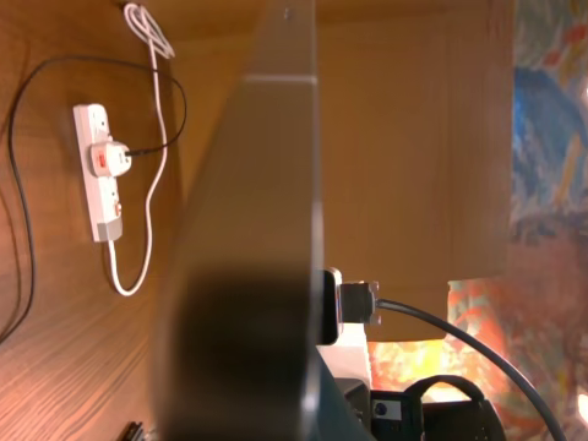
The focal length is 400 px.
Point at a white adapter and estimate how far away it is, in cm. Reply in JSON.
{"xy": [107, 161], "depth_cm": 55.7}
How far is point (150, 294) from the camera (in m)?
0.780
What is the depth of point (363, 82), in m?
0.890
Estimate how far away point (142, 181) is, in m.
0.773
